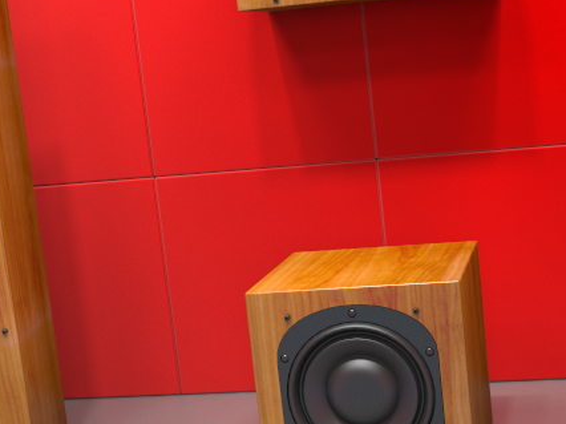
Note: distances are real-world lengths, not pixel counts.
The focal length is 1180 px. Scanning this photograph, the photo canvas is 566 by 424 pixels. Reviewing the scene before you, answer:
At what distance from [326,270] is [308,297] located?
0.15m

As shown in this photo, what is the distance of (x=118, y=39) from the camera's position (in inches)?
102

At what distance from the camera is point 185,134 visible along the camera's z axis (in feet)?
8.50

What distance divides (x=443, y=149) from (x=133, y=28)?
0.72m

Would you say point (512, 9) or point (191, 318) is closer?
point (512, 9)

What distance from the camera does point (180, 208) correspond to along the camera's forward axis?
2621 millimetres

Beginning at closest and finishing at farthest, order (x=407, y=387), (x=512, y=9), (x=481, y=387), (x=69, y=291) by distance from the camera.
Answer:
(x=407, y=387) < (x=481, y=387) < (x=512, y=9) < (x=69, y=291)

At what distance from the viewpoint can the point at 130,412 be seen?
8.54ft

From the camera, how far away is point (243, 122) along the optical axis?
2.55 metres

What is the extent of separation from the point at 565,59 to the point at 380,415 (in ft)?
2.88

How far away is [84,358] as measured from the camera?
8.98ft

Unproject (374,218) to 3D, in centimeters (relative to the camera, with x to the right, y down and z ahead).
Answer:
(20, 1, 252)

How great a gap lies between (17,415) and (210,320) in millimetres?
573

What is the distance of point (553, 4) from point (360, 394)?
3.06ft

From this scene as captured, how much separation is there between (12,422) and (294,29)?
98cm

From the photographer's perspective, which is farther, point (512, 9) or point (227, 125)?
point (227, 125)

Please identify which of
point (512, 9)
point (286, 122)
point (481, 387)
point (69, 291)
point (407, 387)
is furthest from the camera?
point (69, 291)

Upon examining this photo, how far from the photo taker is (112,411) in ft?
8.63

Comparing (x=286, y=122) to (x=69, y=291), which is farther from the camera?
(x=69, y=291)

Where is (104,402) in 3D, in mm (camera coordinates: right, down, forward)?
(-406, 433, 2709)

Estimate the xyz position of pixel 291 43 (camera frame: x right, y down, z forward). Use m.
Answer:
(0.02, -0.36, 2.50)

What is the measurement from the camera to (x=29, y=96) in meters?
2.66

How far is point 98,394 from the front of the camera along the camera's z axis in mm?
2743
